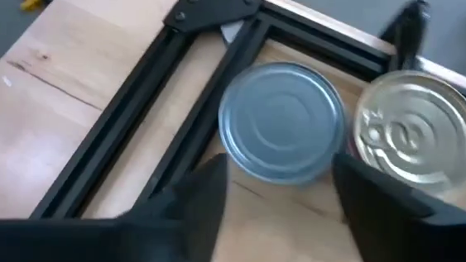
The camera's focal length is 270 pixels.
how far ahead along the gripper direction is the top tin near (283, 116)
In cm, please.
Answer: about 7.7 cm
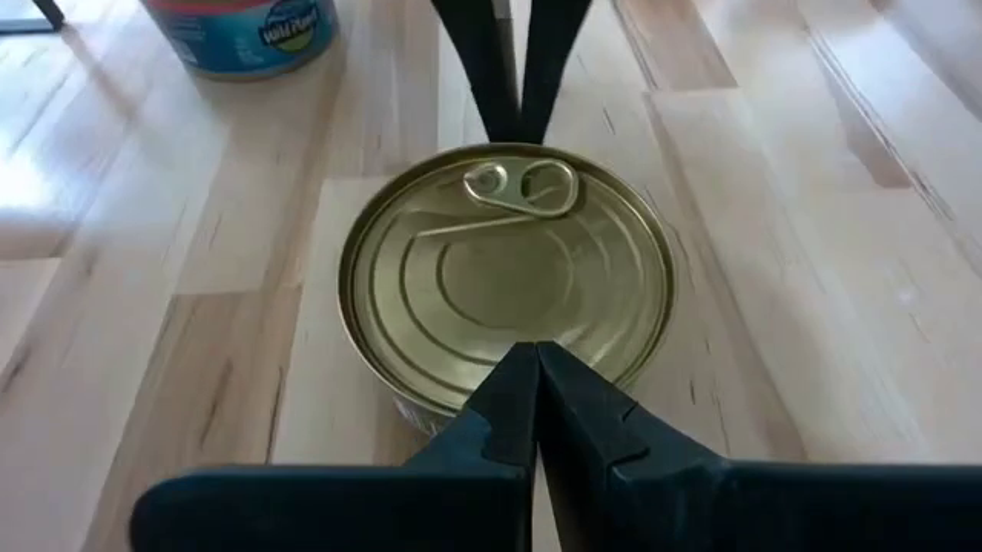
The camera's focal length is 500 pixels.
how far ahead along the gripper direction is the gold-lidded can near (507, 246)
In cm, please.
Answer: about 3.2 cm
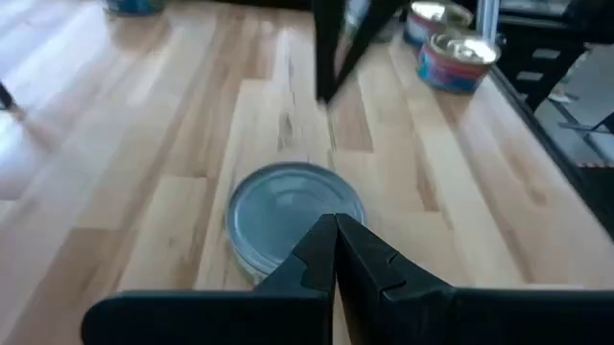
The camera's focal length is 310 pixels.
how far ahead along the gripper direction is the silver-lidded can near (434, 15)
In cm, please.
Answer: about 36.8 cm
